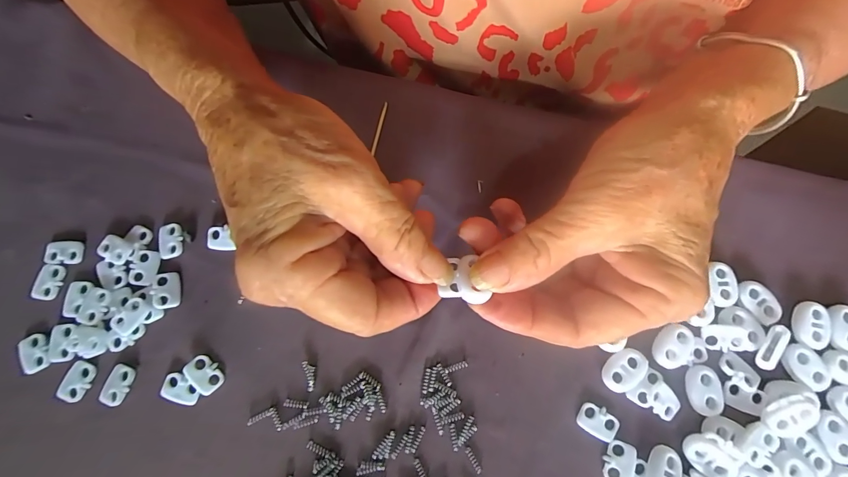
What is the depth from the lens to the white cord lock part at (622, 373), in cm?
18.1
